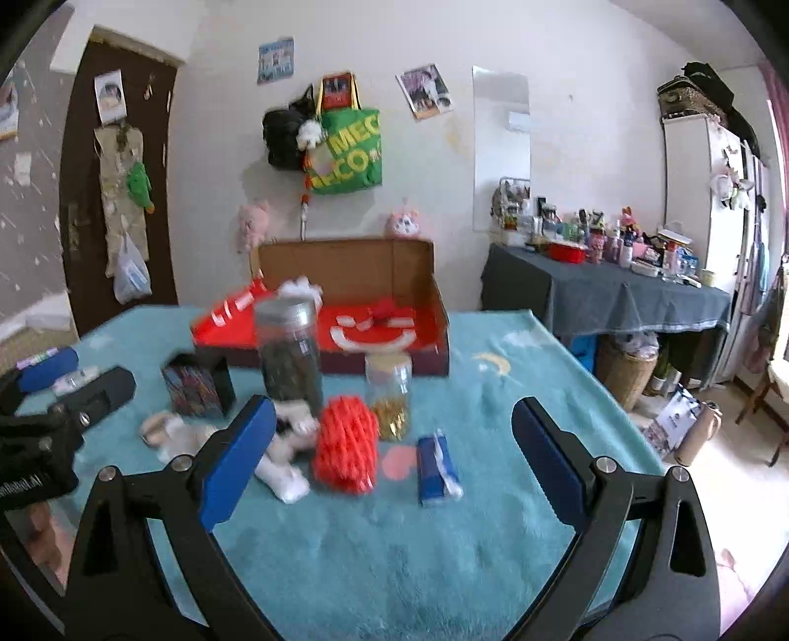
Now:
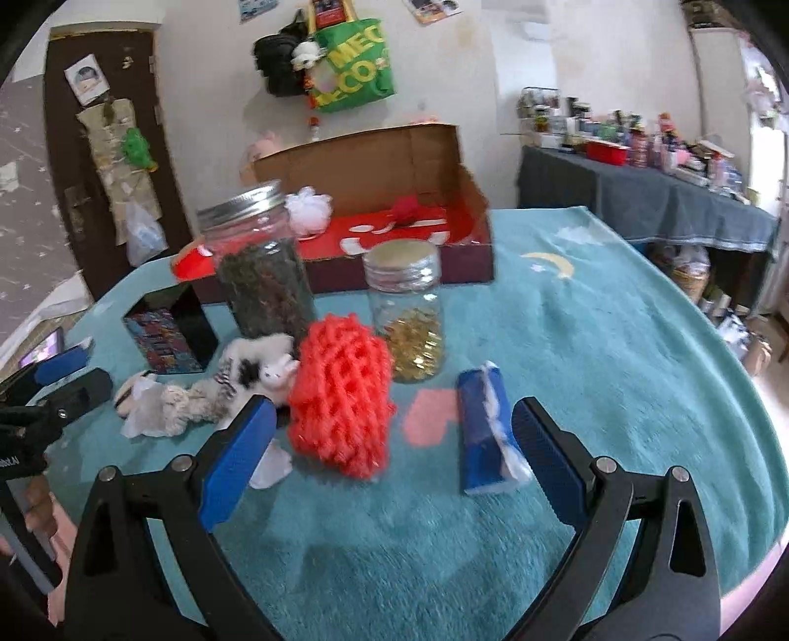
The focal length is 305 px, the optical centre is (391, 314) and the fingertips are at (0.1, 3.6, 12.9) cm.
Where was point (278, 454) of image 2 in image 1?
[300, 479]
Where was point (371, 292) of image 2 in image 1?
[367, 382]
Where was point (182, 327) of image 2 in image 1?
[216, 384]
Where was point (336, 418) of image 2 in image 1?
[350, 455]
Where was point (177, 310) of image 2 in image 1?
[215, 371]
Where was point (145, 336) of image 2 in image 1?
[180, 385]
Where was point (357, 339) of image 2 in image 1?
[361, 411]
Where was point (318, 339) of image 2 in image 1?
[338, 409]
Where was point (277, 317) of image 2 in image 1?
[300, 388]
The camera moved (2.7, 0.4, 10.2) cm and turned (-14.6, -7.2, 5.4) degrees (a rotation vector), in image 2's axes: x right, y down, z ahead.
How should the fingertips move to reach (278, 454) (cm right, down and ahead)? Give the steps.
Match in image 1: (300, 479)
Lens distortion: large, but it has little effect on this depth
With the camera's turn undone = (300, 479) rotated by (14.6, 7.2, -5.4) degrees = (358, 391)
Parallax in x = 358 − 278 = 80 px
Pixels from centre = 358 − 391 = -33 px
Depth = (focal length × move right − pixels from centre × move ahead) / parallax = (305 × 2.7 − (-33) × 10.2) / 80 = (823.5 − (-336.6)) / 80 = 1160.1 / 80 = 14.5 cm
Right of the camera ≈ -6.2 cm
Down from the camera ≈ 7.6 cm
From the fingertips = (right, down, depth) − fingertips = (-6.2, 7.6, 14.5) − (0.1, 3.6, 12.9) = (-6.3, 4.0, 1.6) cm
Would closing now pinch that exact spot? no
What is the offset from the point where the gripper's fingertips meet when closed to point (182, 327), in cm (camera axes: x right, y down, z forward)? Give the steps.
Match in image 1: (216, 384)
Lens distortion: too large to triangulate
Estimated depth ≈ 19.9 cm
Right of the camera ≈ -16.5 cm
Down from the camera ≈ 1.0 cm
From the fingertips = (right, down, depth) − fingertips = (-16.5, 1.0, 19.9) − (0.1, 3.6, 12.9) = (-16.6, -2.6, 7.0) cm
Would closing now pinch that exact spot? no
